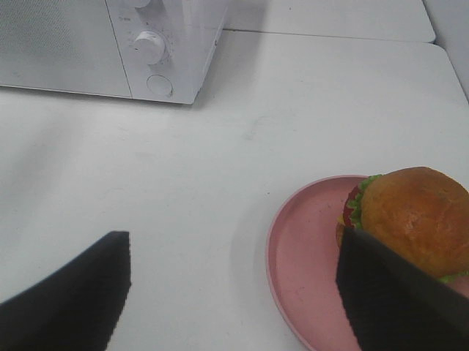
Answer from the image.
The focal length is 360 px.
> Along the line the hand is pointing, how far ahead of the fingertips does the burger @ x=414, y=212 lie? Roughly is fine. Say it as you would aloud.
Fifteen centimetres.
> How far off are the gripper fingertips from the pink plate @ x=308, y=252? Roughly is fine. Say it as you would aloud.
Twenty-eight centimetres.
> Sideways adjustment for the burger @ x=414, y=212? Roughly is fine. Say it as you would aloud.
Fourteen centimetres right.
